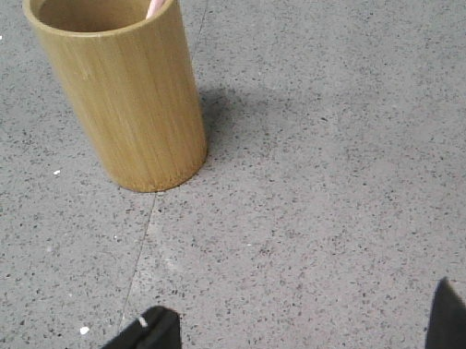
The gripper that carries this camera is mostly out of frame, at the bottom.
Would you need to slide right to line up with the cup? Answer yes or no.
no
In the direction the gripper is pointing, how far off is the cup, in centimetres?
16.0 centimetres
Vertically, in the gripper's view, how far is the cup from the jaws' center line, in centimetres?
up: 5.8 centimetres
